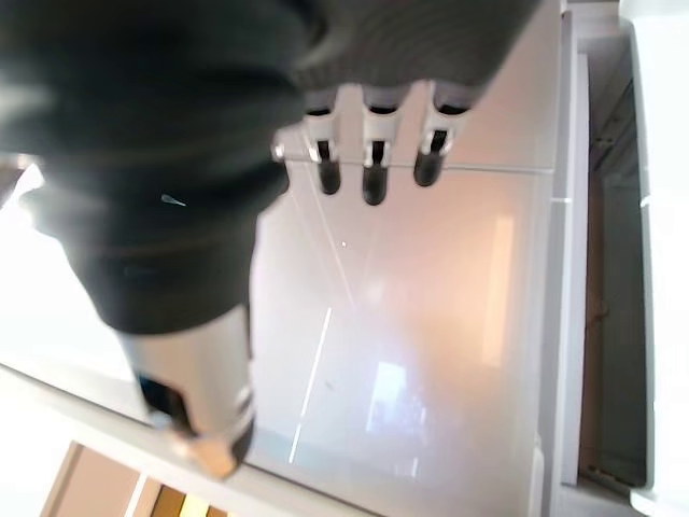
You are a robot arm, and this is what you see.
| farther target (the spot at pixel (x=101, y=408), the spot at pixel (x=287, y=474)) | spot at pixel (x=101, y=408) |
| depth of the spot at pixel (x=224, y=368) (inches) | 3.1 |
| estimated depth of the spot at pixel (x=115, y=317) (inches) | 2.6 |
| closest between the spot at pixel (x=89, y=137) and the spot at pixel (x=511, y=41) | spot at pixel (x=89, y=137) |
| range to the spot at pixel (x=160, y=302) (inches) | 2.6 |
